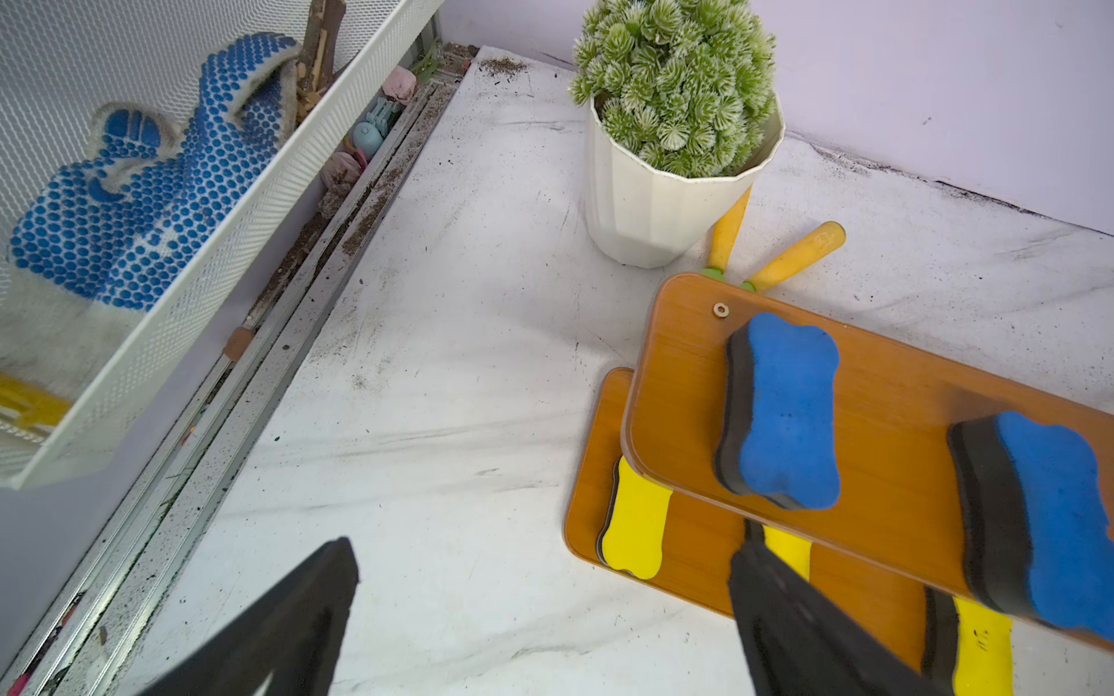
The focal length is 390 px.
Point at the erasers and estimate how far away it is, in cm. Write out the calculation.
Pixel: (782, 409)
Edges: (777, 315), (777, 506)
Size in the image = 506 - 315 = 191 px
Actual size ≈ 7.1 cm
Depth = focal length * actual size / size in the image = 390 * 7.1 / 191 = 14.5 cm
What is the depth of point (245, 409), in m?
0.309
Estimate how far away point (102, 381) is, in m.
0.113
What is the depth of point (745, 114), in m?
0.259
